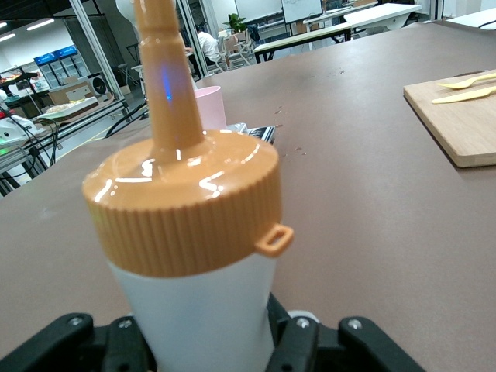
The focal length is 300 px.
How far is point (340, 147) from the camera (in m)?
0.472
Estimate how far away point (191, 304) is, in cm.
7.3
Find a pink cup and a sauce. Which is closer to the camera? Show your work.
Pink cup: pixel (208, 107), depth ≈ 49.1 cm
Sauce: pixel (190, 256), depth ≈ 6.7 cm
Compare the depths: 6.7 < 49.1
Answer: sauce
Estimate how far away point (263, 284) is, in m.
0.085
